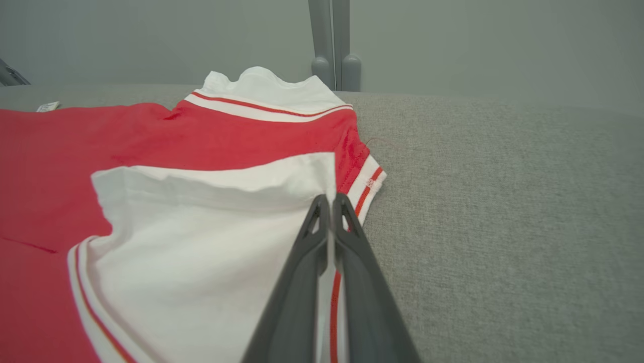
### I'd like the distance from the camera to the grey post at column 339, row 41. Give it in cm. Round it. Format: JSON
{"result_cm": 50}

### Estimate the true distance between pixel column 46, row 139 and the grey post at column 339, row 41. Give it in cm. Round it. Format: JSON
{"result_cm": 47}

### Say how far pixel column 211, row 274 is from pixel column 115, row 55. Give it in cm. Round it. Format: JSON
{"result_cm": 75}

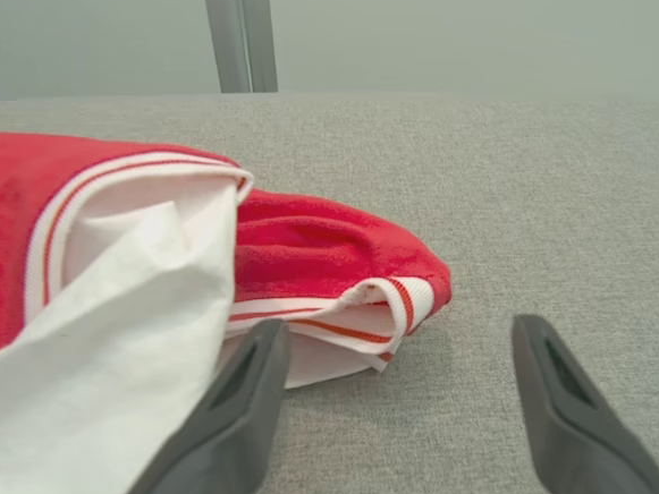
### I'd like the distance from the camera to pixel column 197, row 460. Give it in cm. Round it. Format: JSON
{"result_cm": 7}

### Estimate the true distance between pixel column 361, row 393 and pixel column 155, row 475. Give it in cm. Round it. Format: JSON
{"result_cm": 13}

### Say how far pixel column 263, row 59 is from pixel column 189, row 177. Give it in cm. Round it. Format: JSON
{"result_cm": 64}

